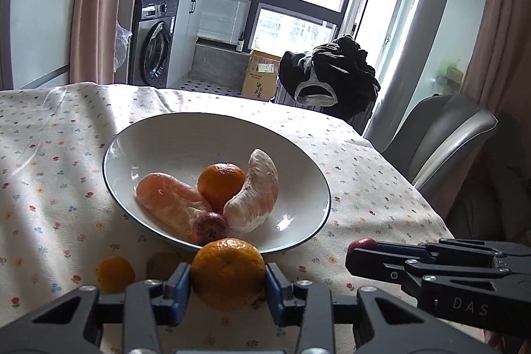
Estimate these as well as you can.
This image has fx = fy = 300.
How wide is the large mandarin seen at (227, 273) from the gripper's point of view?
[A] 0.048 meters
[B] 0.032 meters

[B] 0.032 meters

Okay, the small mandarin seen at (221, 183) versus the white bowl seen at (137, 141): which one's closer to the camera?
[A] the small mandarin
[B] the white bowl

[A] the small mandarin

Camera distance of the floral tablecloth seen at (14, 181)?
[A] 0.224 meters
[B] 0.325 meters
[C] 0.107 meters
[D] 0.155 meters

[A] 0.224 meters

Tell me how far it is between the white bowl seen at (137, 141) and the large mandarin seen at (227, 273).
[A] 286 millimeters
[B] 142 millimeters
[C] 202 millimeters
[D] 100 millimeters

[C] 202 millimeters

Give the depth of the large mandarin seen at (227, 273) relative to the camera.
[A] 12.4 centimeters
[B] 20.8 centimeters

[A] 12.4 centimeters

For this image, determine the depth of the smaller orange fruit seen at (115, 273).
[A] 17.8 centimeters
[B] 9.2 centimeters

[A] 17.8 centimeters

